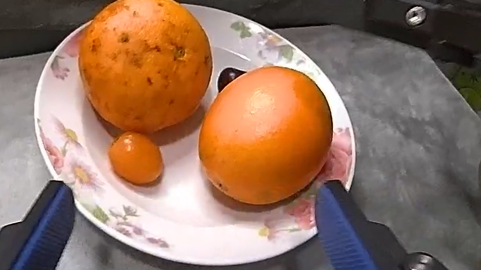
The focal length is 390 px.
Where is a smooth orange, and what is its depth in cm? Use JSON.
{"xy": [264, 135], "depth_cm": 16.5}
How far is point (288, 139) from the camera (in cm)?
16.5
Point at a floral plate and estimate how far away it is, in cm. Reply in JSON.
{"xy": [184, 235], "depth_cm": 16.1}
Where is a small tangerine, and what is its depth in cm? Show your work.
Pixel: (135, 157)
Opposite edges: (108, 159), (162, 159)
Span in pixels = 162 - 108 = 54 px
Real span: about 2.7 cm
Distance from the camera = focal length * real span / span in pixels = 390 * 2.7 / 54 = 19.5 cm
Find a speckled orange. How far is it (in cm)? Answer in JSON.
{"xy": [144, 62], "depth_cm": 18.0}
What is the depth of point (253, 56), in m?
0.26
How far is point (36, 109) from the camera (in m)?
0.18
